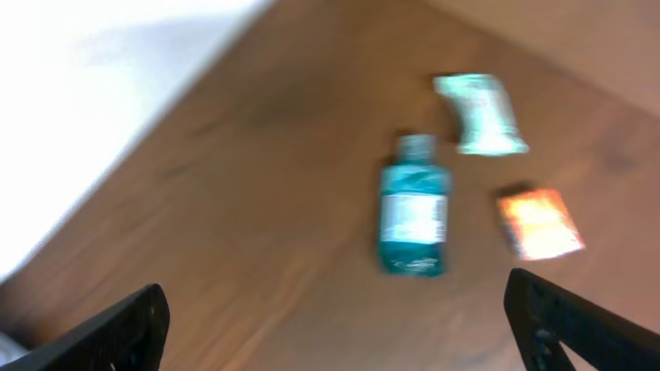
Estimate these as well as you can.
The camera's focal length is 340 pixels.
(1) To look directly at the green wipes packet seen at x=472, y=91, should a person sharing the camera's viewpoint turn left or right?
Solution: right
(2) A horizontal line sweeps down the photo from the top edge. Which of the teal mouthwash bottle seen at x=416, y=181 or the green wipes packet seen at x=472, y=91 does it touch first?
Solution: the green wipes packet
